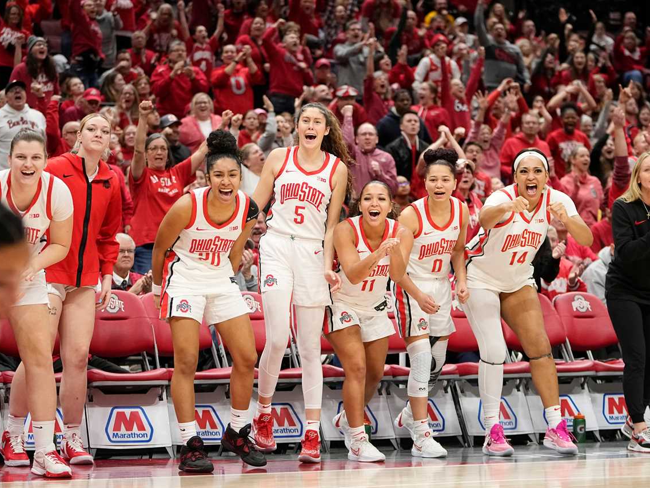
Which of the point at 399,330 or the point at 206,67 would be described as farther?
the point at 206,67

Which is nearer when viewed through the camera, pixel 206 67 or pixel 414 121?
pixel 414 121

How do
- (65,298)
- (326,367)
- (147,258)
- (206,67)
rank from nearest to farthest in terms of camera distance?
(65,298) → (326,367) → (147,258) → (206,67)

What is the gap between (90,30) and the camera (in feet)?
86.5

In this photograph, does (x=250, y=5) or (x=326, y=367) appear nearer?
(x=326, y=367)

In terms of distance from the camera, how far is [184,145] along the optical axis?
21.7 metres

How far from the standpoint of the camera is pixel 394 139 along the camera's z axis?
2285cm

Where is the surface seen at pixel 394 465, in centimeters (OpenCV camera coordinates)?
(47, 150, 1236)

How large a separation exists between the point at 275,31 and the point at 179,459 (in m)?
14.8

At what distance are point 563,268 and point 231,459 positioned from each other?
238 inches

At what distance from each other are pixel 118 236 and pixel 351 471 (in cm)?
500

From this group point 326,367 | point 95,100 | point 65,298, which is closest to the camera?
point 65,298

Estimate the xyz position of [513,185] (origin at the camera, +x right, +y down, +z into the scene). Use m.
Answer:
(1.44, -0.45, 13.93)

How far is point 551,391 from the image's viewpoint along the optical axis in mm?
13777

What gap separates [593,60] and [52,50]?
1010 cm

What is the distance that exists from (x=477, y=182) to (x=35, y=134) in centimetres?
1076

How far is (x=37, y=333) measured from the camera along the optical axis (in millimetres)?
11090

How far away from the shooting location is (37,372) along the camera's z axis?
437 inches

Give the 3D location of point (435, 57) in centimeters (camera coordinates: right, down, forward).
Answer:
(172, -291, 2857)

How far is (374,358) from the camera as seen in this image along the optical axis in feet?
44.3

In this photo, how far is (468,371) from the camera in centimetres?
1509

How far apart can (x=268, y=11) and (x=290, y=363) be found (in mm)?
15038

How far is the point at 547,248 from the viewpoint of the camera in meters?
15.5
